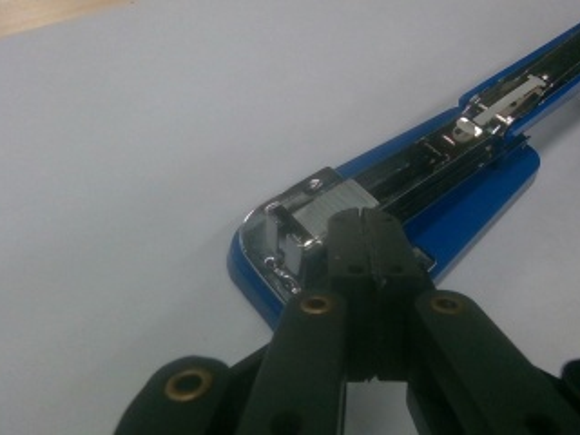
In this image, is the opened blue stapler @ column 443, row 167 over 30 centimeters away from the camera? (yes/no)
No.

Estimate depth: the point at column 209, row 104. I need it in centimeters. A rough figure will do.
The point at column 209, row 104 sits about 19 centimeters away.

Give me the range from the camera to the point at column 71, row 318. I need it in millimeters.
I'd estimate 127 millimeters.

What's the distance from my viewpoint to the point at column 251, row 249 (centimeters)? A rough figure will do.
Roughly 12 centimeters from the viewpoint.

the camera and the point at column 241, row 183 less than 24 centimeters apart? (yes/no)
Yes.

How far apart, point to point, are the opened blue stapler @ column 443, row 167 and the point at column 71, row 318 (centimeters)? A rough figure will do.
Just about 13 centimeters.

